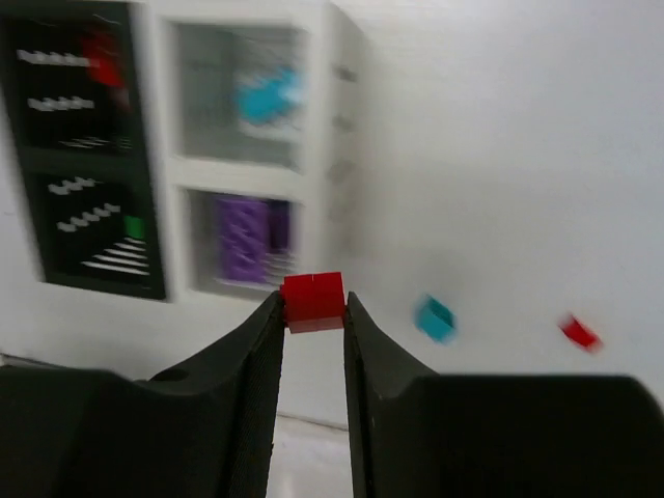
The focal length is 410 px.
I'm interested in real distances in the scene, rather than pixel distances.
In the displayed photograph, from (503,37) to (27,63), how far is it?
32.8 cm

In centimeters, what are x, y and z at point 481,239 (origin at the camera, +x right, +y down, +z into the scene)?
(13.3, -1.4, 36.1)

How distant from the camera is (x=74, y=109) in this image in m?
0.299

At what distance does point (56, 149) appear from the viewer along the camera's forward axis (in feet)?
0.847

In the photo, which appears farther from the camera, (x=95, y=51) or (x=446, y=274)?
(x=446, y=274)

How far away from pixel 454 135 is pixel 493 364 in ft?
0.756

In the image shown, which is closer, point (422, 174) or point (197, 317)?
point (422, 174)

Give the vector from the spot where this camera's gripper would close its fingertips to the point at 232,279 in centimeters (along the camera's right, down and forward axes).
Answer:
(-6.6, 0.1, 14.6)

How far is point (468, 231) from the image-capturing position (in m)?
0.360

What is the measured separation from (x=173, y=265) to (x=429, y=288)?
0.232m

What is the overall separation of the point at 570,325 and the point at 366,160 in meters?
0.240

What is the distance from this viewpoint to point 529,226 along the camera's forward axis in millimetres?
349

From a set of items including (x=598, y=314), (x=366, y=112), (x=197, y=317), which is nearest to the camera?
(x=366, y=112)

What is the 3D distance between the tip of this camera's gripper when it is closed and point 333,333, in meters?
0.288

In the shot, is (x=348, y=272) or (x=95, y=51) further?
(x=348, y=272)

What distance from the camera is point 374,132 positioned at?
1.124ft

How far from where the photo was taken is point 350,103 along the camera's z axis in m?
0.303

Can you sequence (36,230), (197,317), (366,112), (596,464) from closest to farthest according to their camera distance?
(596,464)
(36,230)
(366,112)
(197,317)

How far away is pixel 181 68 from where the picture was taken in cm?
23.7

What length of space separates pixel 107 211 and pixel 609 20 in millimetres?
415

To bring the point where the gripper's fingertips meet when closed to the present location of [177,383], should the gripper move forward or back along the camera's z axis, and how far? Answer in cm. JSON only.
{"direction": "back", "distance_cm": 8.0}

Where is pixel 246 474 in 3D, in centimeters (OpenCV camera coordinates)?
(-1.7, 4.2, 7.8)

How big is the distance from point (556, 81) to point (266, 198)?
23.5 cm

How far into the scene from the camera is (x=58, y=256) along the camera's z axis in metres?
0.302

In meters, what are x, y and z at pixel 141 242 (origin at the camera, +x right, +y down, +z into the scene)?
(-0.129, -0.009, 0.274)

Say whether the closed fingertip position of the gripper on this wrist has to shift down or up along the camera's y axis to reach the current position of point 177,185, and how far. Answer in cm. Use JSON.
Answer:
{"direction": "up", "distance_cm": 6.0}

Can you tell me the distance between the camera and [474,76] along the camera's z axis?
0.312 m
